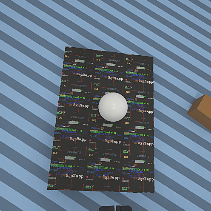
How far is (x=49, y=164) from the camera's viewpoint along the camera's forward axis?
0.31 meters

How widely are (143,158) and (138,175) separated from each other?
0.03 m

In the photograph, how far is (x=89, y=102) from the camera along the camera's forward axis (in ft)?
1.08

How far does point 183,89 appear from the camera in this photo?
37.4cm

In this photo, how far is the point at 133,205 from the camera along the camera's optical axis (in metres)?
0.31

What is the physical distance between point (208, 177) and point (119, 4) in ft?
1.15

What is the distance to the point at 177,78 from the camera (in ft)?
1.24

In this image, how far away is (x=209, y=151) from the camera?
34.8 cm

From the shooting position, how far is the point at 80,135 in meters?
0.31

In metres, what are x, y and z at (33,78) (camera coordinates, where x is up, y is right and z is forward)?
(0.045, -0.116, 0.346)

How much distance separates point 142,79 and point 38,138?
0.19 m

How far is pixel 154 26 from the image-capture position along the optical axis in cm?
40.3

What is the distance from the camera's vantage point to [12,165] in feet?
1.01

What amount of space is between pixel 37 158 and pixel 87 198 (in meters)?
0.09

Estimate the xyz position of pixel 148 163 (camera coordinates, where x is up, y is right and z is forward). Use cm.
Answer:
(-8.7, 6.5, 31.4)

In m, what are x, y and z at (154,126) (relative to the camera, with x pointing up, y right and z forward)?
(-0.035, 0.081, 0.348)
